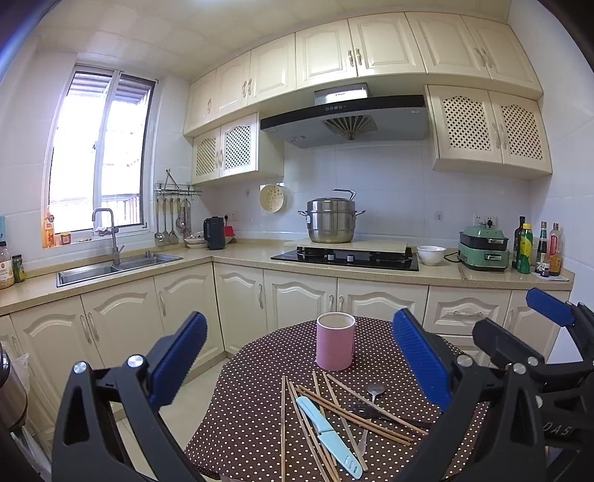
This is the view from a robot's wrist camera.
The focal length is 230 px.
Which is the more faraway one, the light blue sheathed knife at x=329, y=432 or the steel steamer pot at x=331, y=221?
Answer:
The steel steamer pot is farther.
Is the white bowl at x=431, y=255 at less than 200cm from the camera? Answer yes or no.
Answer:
Yes
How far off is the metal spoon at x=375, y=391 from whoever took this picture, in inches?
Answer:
The depth is 14.8in.
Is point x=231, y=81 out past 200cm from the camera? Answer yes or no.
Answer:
No
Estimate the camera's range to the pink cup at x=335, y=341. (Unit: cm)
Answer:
It's about 44.8cm away.
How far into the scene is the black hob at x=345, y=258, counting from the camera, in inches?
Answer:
Approximately 44.3in.
